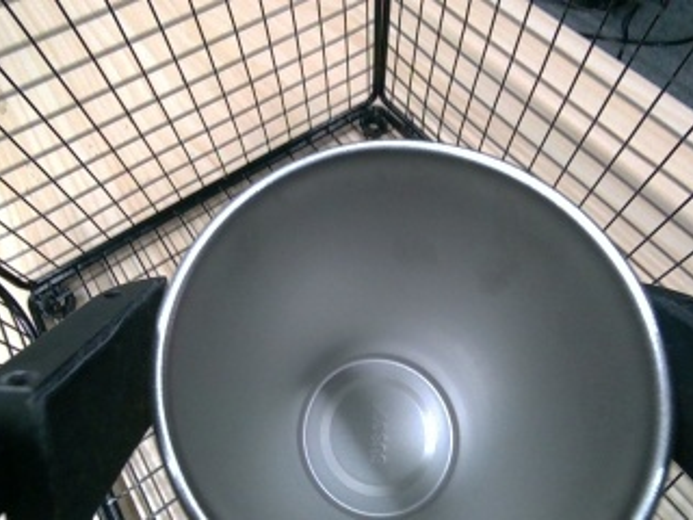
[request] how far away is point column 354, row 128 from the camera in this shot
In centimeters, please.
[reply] It's about 25.9 centimeters away.
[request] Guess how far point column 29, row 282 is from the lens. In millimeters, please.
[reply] It's roughly 207 millimeters from the lens.
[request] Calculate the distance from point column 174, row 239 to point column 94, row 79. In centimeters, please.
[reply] Around 13.6 centimeters.
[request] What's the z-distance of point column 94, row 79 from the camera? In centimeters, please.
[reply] About 28.5 centimeters.
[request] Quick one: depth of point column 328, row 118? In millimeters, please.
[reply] Around 268 millimeters.
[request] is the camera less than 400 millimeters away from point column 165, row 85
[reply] yes
